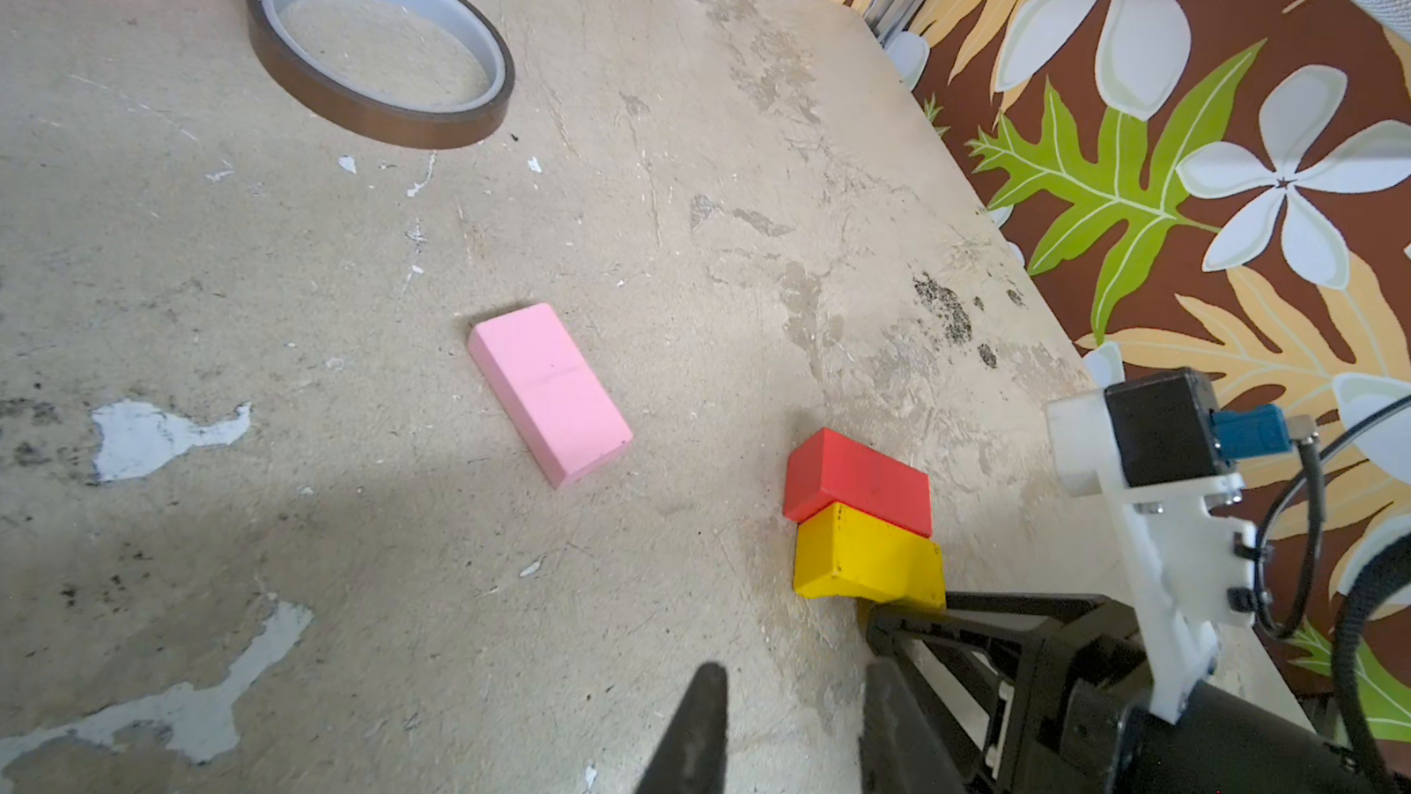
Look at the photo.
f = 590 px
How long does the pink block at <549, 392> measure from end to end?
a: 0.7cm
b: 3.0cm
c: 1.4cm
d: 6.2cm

d

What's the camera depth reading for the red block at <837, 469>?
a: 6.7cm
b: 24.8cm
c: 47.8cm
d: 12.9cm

b

